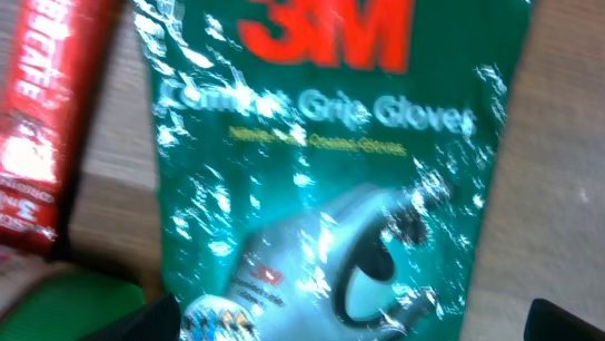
Give the distance from the end effector fingertips to the teal packet at 329,85. Answer in cm. A rough figure will do. Answer in JSON.
Answer:
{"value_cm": 8}
